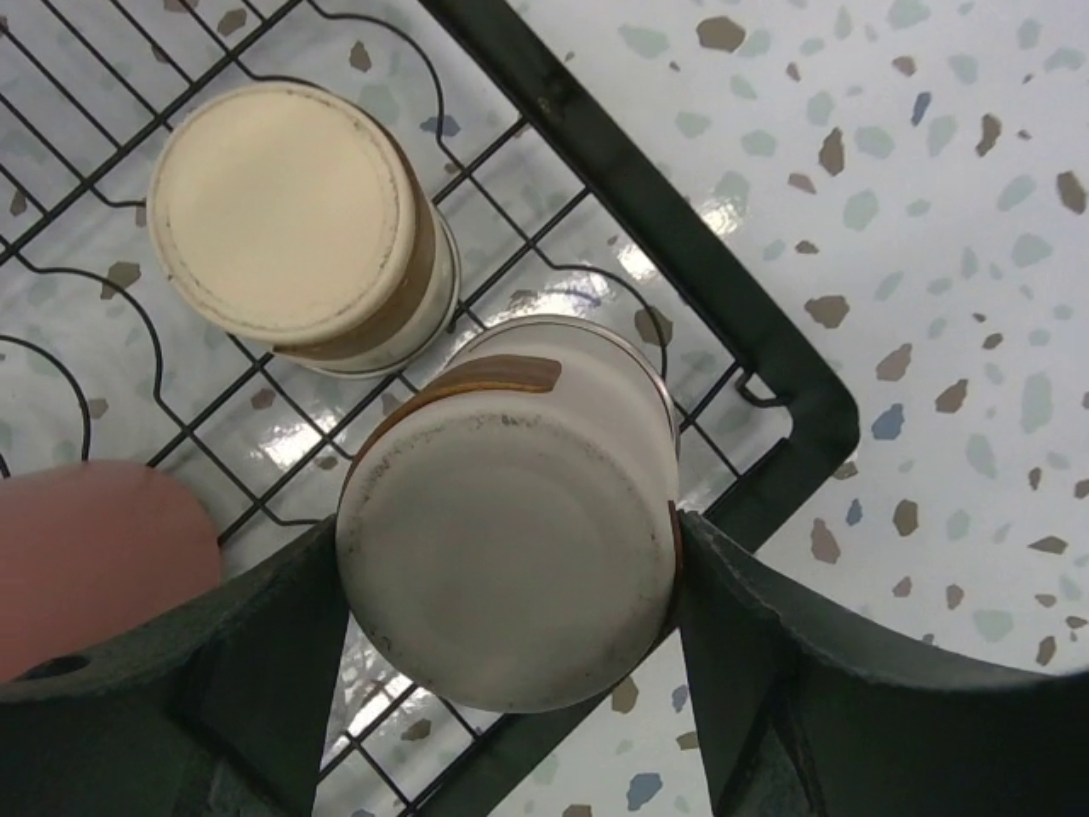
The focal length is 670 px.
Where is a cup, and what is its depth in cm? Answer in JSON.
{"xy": [296, 228], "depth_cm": 16.1}
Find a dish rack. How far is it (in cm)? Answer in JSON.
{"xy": [569, 225], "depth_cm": 27.7}
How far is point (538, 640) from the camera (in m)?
0.123
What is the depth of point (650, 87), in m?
0.280
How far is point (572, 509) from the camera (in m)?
0.116
